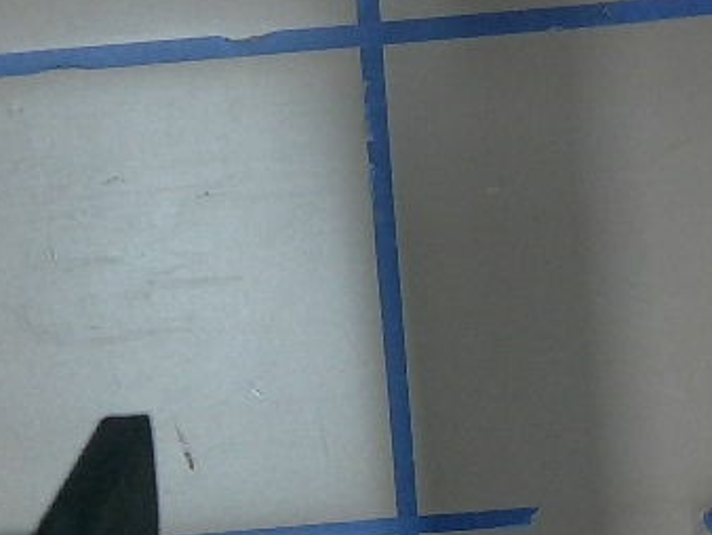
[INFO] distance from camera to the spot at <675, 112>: 41.9 cm.
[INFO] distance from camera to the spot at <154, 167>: 42.7 cm.
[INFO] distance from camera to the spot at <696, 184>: 42.9 cm.
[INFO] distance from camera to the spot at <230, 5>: 40.6 cm.
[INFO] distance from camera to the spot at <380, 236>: 43.7 cm.
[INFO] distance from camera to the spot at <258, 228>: 43.6 cm.
